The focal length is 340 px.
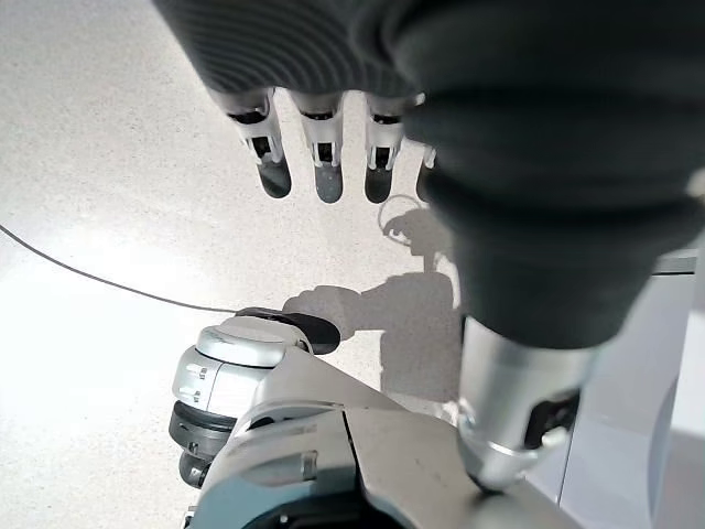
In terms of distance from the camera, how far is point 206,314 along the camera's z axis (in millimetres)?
604

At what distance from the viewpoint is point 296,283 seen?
66.0 cm

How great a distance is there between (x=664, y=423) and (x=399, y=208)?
1.823ft

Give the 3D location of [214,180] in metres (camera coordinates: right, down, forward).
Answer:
(-0.244, -0.201, 0.614)

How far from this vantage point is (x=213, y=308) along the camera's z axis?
60.7cm

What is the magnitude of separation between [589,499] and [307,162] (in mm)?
759

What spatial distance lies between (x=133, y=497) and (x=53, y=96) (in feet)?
2.237

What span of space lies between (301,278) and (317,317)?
0.087 meters

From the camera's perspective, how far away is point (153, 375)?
1.891 ft

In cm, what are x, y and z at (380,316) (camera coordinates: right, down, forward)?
(7.0, 5.7, 71.4)

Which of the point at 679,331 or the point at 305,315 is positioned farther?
the point at 305,315

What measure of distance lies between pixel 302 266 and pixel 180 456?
39.8 cm

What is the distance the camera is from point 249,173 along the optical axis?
2.078ft

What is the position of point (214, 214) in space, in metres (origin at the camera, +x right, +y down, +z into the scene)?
(-0.244, -0.139, 0.613)

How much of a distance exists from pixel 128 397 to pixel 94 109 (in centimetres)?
48.9

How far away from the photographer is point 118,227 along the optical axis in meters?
0.573

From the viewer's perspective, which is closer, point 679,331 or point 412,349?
point 679,331

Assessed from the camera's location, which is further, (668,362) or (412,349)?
(412,349)

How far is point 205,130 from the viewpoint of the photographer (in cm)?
61.4

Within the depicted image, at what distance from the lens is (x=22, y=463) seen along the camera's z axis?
52.9cm

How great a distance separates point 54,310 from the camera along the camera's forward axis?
1.794 ft
